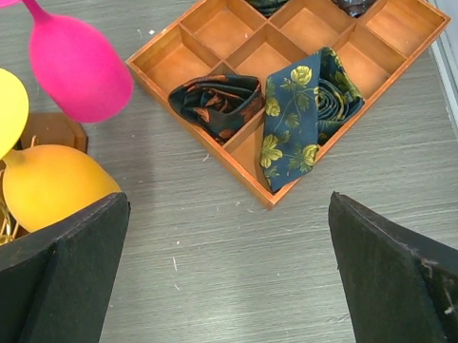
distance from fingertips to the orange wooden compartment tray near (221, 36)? 16.9in
